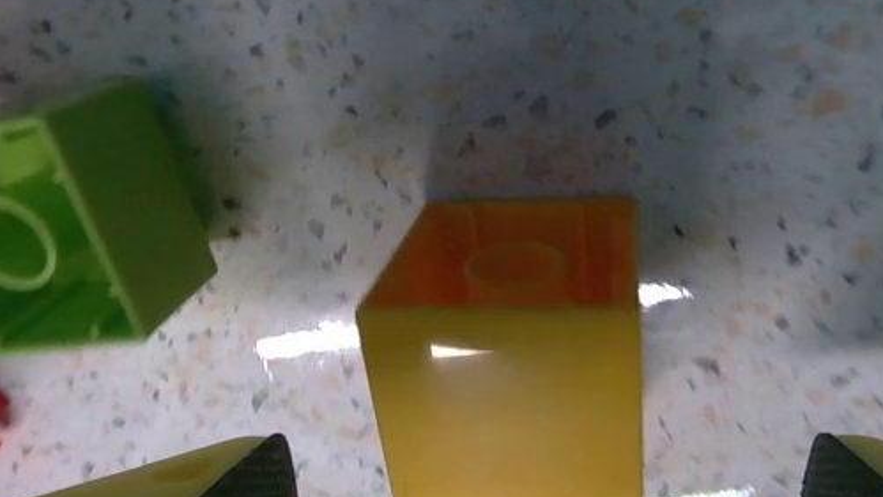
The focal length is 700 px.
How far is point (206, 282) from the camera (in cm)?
10.5
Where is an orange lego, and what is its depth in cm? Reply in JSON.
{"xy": [498, 321], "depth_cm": 7.6}
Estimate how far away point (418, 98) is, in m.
0.098
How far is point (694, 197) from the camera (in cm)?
10.0
